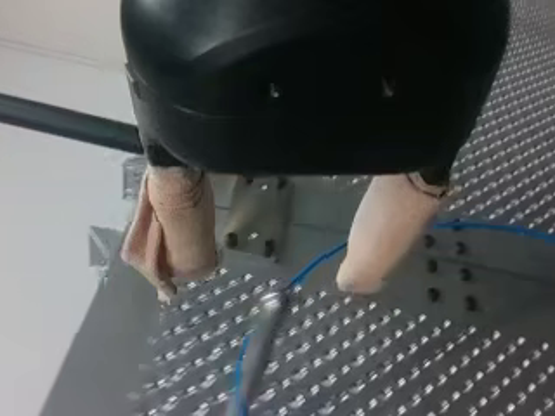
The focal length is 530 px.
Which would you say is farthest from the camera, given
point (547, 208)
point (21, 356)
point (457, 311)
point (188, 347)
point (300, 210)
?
point (21, 356)

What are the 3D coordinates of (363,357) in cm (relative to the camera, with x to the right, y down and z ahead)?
(6.1, 10.7, 37.7)

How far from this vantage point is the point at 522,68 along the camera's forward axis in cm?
76.4

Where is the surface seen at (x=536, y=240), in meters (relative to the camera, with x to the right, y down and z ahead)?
(0.244, 0.031, 0.508)

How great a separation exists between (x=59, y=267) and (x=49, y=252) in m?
0.053

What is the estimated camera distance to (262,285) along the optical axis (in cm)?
40.5

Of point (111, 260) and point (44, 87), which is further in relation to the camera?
point (44, 87)

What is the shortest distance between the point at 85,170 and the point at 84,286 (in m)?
0.381

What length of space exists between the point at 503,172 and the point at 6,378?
0.935 m

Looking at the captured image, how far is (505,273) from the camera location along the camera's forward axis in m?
0.468

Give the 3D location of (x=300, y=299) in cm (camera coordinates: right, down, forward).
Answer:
(1.8, 7.0, 40.2)

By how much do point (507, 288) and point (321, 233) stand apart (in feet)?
0.534

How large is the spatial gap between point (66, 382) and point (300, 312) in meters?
0.168

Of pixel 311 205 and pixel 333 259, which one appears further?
pixel 311 205

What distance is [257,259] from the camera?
419mm

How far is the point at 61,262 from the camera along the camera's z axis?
1186 millimetres

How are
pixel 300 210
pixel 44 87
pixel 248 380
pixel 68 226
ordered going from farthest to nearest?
pixel 44 87 > pixel 68 226 > pixel 300 210 > pixel 248 380

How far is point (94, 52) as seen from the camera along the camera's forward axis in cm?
169.0

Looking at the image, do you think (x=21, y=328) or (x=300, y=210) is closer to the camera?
(x=300, y=210)

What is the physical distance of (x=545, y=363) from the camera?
406 mm

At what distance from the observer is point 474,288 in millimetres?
446

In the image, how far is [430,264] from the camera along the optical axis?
456mm

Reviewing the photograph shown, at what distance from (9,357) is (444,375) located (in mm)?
918
